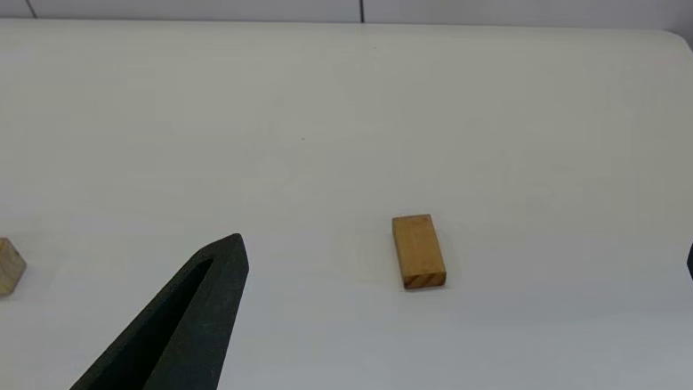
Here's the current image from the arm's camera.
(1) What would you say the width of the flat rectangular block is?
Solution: approximately 3.1 cm
